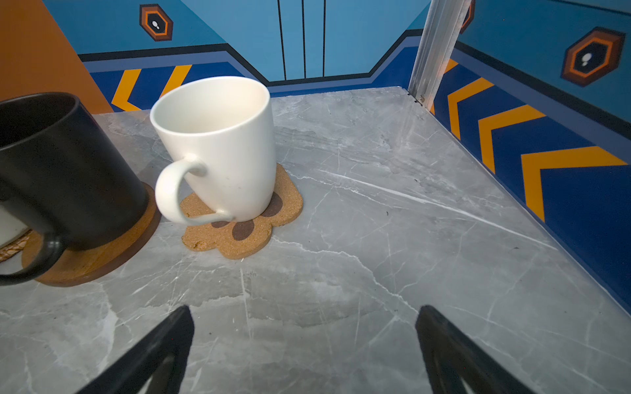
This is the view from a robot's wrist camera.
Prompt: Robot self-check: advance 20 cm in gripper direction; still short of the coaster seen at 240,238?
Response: no

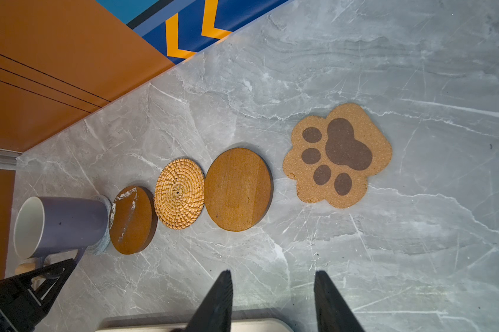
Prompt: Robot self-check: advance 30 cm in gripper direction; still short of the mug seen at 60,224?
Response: no

